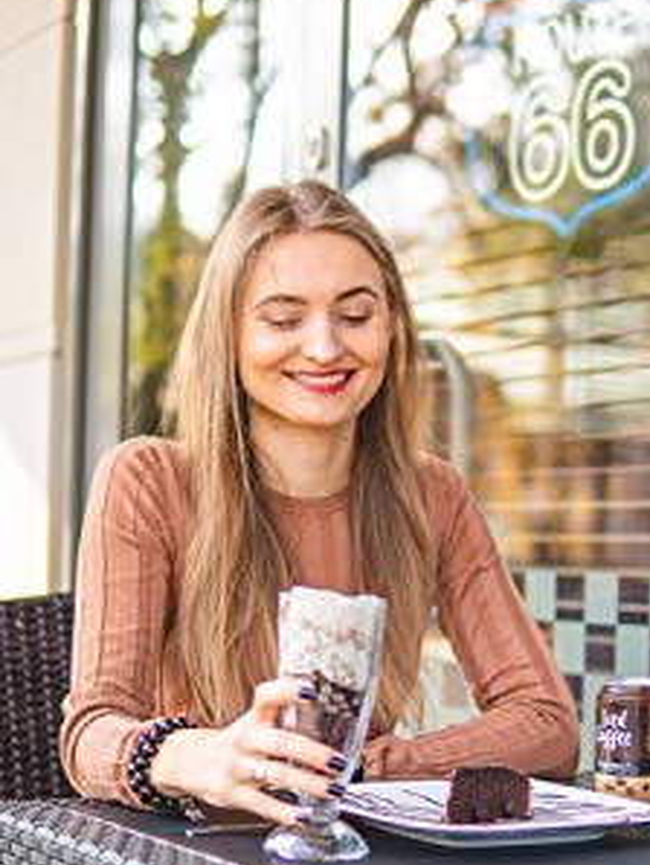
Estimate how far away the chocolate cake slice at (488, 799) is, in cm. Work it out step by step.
Edge pixels: (447, 796), (530, 796)
Real size ≈ 7.2 cm
Apparent size = 530 − 447 = 83 px
Focal length ≈ 1840 px
Distance from the camera = focal length × real size ÷ apparent size = 1840 × 7.2 ÷ 83 = 159.6 cm
